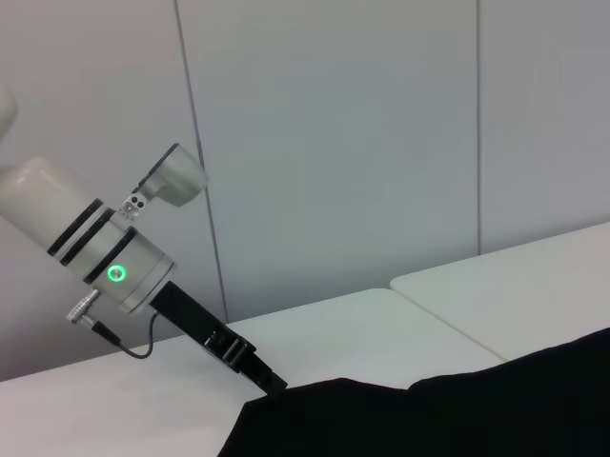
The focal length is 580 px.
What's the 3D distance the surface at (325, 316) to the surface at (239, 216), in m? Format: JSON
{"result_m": 0.178}
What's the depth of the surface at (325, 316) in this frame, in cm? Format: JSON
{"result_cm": 72.2}
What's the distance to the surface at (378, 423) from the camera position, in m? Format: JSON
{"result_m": 0.488}
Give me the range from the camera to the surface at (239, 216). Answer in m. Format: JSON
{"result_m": 0.775}
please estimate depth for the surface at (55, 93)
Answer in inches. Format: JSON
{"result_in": 26.5}
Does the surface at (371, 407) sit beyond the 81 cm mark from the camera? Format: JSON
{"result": false}
